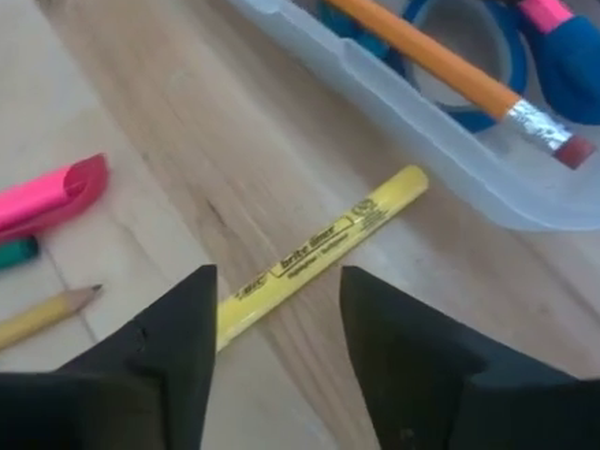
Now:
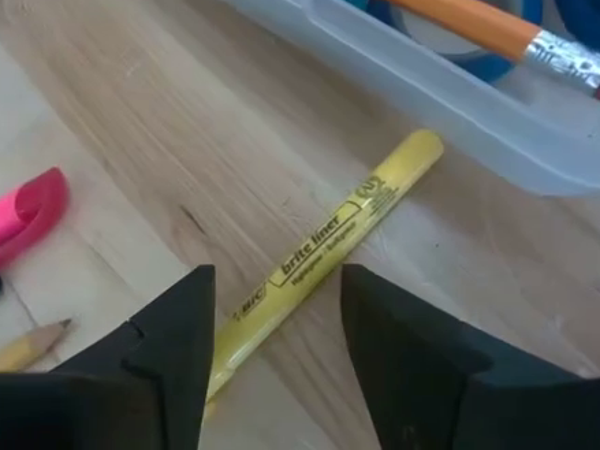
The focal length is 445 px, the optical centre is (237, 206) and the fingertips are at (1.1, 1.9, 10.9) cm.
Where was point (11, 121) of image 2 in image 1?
[63, 107]
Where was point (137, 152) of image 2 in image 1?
[174, 150]
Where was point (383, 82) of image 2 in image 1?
[390, 121]
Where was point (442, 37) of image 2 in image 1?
[442, 90]
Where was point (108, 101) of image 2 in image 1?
[153, 102]
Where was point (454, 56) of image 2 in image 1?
[450, 108]
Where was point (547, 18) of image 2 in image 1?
[529, 88]
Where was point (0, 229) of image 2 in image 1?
[48, 200]
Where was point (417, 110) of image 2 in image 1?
[414, 146]
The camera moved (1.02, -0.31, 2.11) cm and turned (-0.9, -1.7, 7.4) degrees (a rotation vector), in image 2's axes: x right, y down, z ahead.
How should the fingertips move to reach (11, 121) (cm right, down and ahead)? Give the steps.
Match in image 1: (63, 107)
Lens distortion: small
With the camera's turn undone = (63, 107) rotated by (0.9, 1.7, -7.4) degrees = (66, 123)
Shift in x = 66 - 11 = 55 px
Pixels from centre = 66 - 237 = -171 px
Depth = (focal length * move right - pixels from centre * move ahead) / shift = (445 * 1.02 - (-171) * 2.11) / 55 = (453.9 - (-360.81)) / 55 = 814.71 / 55 = 14.8 cm
Right of the camera = (x - centre x) * depth / focal length = (11 - 237) * 14.8 / 445 = -7.5 cm
Down from the camera = (y - centre y) * depth / focal length = (121 - 206) * 14.8 / 445 = -2.8 cm
Offset = (right, down, depth) - fingertips = (-7.5, -2.8, 14.8) - (1.1, 1.9, 10.9) = (-8.6, -4.7, 3.9) cm
If I closed now, would that point be between the fingertips? no
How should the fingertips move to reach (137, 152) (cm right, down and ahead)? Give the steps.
Match in image 1: (174, 150)
Lens distortion: small
With the camera's turn undone = (174, 150) rotated by (0.9, 1.7, -7.4) degrees = (180, 151)
Shift in x = 180 - 137 = 43 px
Pixels from centre = 180 - 237 = -57 px
Depth = (focal length * move right - pixels from centre * move ahead) / shift = (445 * 1.02 - (-57) * 2.11) / 43 = (453.9 - (-120.27)) / 43 = 574.17 / 43 = 13.4 cm
Right of the camera = (x - centre x) * depth / focal length = (137 - 237) * 13.4 / 445 = -3.0 cm
Down from the camera = (y - centre y) * depth / focal length = (152 - 206) * 13.4 / 445 = -1.6 cm
Offset = (right, down, depth) - fingertips = (-3.0, -1.6, 13.4) - (1.1, 1.9, 10.9) = (-4.1, -3.5, 2.5) cm
If I closed now, would that point be between the fingertips? no
